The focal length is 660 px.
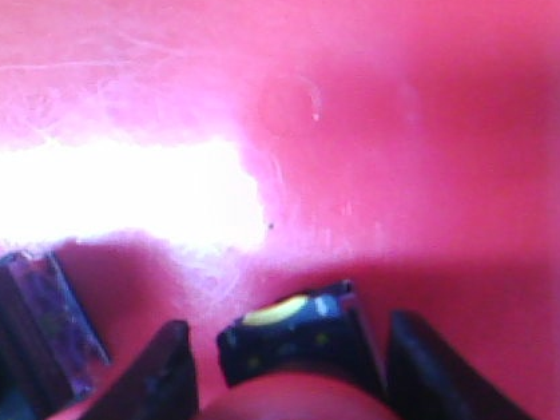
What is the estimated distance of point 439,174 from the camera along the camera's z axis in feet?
0.529

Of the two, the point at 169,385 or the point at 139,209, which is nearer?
the point at 169,385

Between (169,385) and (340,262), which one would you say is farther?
(340,262)

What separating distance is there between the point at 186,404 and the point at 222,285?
0.225ft

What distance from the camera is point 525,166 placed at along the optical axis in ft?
0.525

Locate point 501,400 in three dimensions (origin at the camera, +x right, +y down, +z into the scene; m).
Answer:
(0.028, 0.024, 0.084)

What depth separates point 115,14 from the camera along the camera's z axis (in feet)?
0.535

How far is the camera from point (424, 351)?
9.7 centimetres

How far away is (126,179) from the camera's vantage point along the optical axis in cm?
16.5

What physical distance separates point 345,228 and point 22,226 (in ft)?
0.267

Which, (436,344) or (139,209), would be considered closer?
(436,344)

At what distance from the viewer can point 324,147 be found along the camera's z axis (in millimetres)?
163

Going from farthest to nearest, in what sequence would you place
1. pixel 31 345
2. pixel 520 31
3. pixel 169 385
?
pixel 520 31, pixel 31 345, pixel 169 385

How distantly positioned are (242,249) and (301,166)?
0.083 feet

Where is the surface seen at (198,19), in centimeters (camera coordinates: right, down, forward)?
(-2.0, -4.7, 16.2)

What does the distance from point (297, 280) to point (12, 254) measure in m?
0.068

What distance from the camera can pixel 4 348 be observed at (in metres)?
0.131

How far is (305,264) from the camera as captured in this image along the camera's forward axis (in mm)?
165

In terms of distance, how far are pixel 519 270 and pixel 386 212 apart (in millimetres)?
35

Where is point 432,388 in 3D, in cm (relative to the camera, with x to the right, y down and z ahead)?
(2.0, 2.4, 8.8)

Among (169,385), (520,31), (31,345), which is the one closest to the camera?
(169,385)

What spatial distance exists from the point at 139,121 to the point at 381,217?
6.5 cm

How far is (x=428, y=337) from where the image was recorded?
0.103 meters
